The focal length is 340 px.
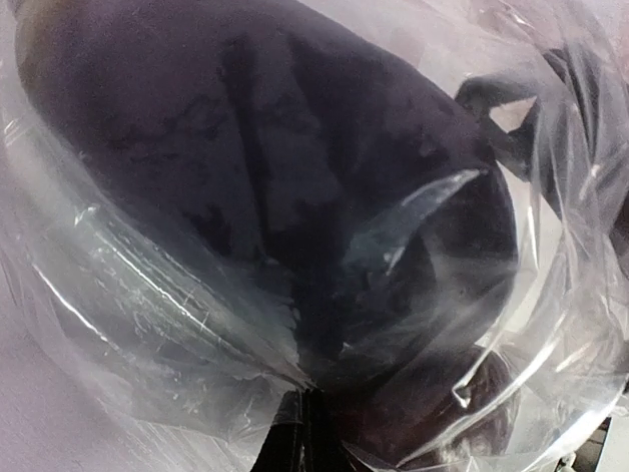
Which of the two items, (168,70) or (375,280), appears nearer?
(168,70)

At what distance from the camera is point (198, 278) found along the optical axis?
0.095m

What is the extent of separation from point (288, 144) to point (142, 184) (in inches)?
1.75

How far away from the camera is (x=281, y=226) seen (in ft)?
0.326

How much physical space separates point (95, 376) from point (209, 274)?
49 millimetres

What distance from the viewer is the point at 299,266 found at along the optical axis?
0.101m

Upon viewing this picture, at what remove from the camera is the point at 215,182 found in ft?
0.306

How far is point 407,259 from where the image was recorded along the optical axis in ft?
0.359

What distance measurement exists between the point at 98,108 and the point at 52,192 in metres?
0.026

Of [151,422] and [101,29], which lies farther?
[151,422]

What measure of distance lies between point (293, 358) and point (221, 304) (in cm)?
2.8

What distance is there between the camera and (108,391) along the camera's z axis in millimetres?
84

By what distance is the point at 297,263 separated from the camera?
101mm

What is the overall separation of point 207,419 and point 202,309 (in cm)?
4.0

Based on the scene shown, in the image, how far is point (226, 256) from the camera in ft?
0.314

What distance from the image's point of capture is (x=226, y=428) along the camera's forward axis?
10.2cm

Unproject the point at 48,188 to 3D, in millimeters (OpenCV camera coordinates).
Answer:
(-71, -12, 71)

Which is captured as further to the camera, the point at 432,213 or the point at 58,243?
the point at 432,213

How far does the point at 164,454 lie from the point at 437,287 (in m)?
0.114

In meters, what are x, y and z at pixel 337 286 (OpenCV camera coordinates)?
(0.007, 0.015, 0.103)

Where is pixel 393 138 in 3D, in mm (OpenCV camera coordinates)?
(26, -32, 109)
